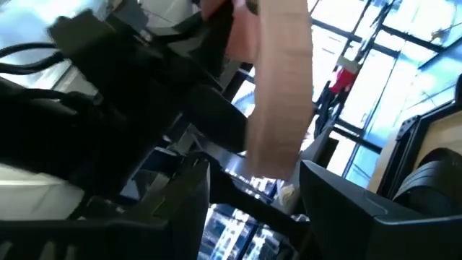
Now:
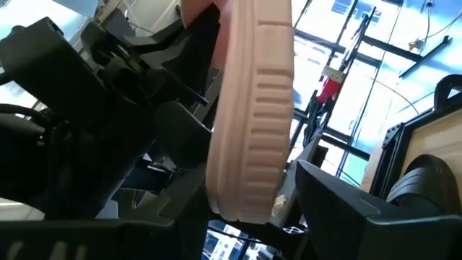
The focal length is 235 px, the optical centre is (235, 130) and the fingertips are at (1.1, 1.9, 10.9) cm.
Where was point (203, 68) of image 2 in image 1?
[218, 57]
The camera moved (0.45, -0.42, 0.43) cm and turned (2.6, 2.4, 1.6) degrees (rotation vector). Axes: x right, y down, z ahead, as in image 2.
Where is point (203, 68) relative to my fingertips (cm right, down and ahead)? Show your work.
In image 1: (218, 57)
Lens distortion: small
Without the rotation = (218, 57) rotated by (-2.6, -2.4, -1.6) degrees = (206, 69)
Disparity in x = 206 - 203 = 3 px, too small to triangulate
Estimated depth ≈ 21.1 cm
Right of the camera = (x - centre x) · depth / focal length = (203 - 235) · 21.1 / 235 = -2.9 cm
Down from the camera = (y - centre y) · depth / focal length = (68 - 130) · 21.1 / 235 = -5.6 cm
Offset = (right, down, depth) - fingertips = (-2.9, -5.6, 21.1) - (1.1, 1.9, 10.9) = (-4.0, -7.5, 10.2) cm
Would closing now pinch that exact spot? no
